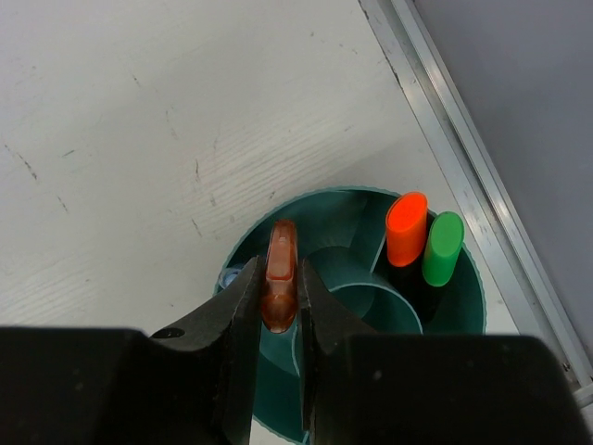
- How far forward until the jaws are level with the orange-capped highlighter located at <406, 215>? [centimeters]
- 3.1 centimeters along the approach axis.
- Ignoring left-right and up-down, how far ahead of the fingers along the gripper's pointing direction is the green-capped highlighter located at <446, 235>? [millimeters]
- Still 21 millimeters.
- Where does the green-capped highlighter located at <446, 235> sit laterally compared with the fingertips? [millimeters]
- Just about 75 millimeters to the right.
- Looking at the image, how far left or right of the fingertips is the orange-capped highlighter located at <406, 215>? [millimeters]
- About 58 millimeters to the right, I think.
